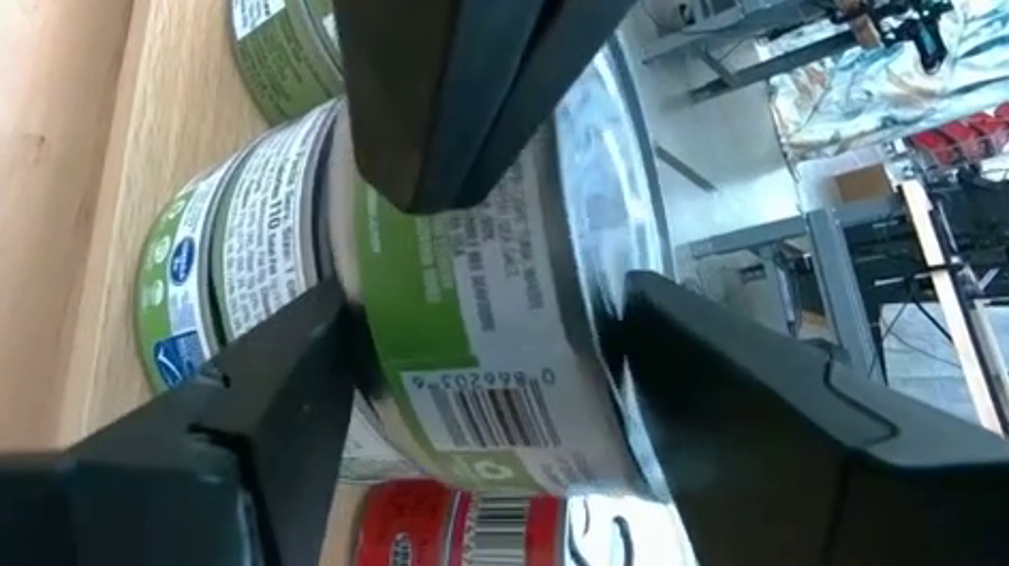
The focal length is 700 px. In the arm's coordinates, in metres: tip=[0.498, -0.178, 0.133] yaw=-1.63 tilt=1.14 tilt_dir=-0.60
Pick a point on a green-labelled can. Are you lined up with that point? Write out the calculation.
Green-labelled can: at (473, 332)
Where the gripper would land, going straight down: (480, 307)
Error right in the image ≈ -0.013 m
Error up in the image ≈ -0.009 m
Image right, in the arm's axes = (cos(yaw), sin(yaw)) = (cos(-1.63), sin(-1.63)) = (-0.059, -0.998)
Image up, in the arm's axes = (-sin(yaw), cos(yaw)) = (0.998, -0.059)
Move = error right × image right + error up × image up = -0.013 × (-0.059, -0.998) + (-0.009) × (0.998, -0.059) = (-0.008, 0.014) m
New position = tip + move = (0.498, -0.178) + (-0.008, 0.014) = (0.490, -0.164) m
Length of the move = √((-0.008)² + 0.014²) = 0.016 m
Lined up (within 0.02 m)? 0.016 < 0.02, so yes
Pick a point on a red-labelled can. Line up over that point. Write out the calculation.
Red-labelled can: at (462, 524)
Where the gripper would land, going straight down: (480, 307)
Error right in the image ≈ 0.053 m (as if seen from straight overhead; perspective puts the point's pixel left of the landing spot)
Error up in the image ≈ -0.025 m
Image right, in the arm's axes = (cos(yaw), sin(yaw)) = (cos(-1.63), sin(-1.63)) = (-0.059, -0.998)
Image up, in the arm's axes = (-sin(yaw), cos(yaw)) = (0.998, -0.059)
Move = error right × image right + error up × image up = 0.053 × (-0.059, -0.998) + (-0.025) × (0.998, -0.059) = (-0.028, -0.051) m
New position = tip + move = (0.498, -0.178) + (-0.028, -0.051) = (0.470, -0.229) m
Length of the move = √((-0.028)² + (-0.051)²) = 0.058 m
Already lined up (within 0.02 m)? 0.058 ≥ 0.02, so no
